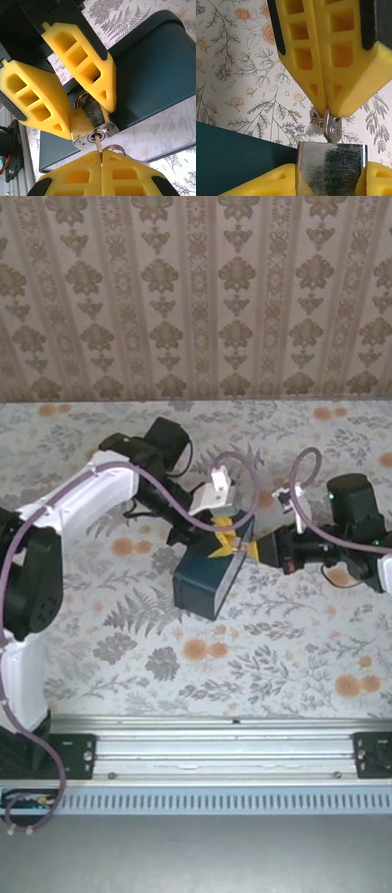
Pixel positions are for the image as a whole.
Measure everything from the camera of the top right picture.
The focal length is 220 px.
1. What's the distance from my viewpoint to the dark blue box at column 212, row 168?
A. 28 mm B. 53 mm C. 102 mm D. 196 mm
C
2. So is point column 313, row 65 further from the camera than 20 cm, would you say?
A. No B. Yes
A
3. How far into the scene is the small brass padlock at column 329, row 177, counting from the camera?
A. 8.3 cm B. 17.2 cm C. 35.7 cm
A
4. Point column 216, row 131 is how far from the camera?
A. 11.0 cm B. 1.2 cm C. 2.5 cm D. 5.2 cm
A
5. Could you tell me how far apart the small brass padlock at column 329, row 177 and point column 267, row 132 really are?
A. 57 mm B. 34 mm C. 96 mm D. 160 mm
D
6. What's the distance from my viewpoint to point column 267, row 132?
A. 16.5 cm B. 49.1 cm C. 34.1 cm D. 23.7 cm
D
